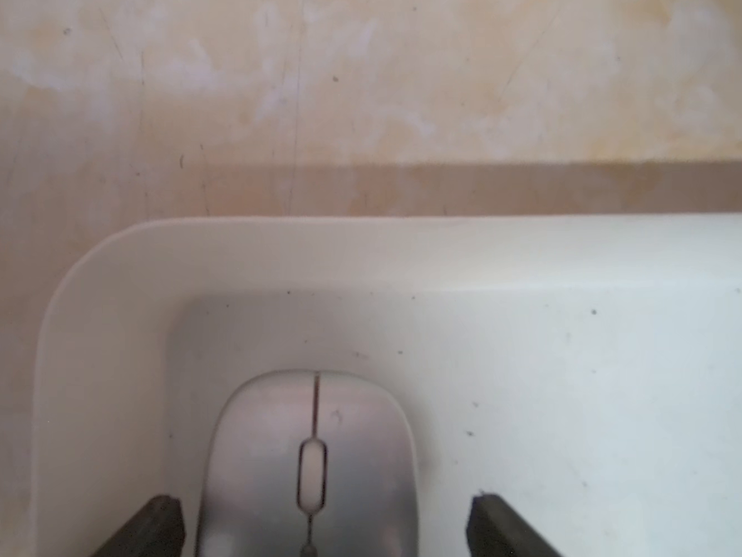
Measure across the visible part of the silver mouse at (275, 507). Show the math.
Physical size ≈ 5.3 cm
Edges: (199, 507), (416, 508)
Size in the image = √((416 - 199)² + (508 - 507)²) = 217 px
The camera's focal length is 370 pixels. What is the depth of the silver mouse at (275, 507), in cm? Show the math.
Depth = focal length · physical size / size in the image = 370 · 5.3 / 217 = 9.0 cm
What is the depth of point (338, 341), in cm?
11.7
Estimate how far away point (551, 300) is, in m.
0.121
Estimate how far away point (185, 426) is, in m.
0.113
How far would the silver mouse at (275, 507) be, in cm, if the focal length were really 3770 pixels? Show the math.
Depth = focal length · physical size / size in the image = 3770 · 5.3 / 217 = 92.1 cm
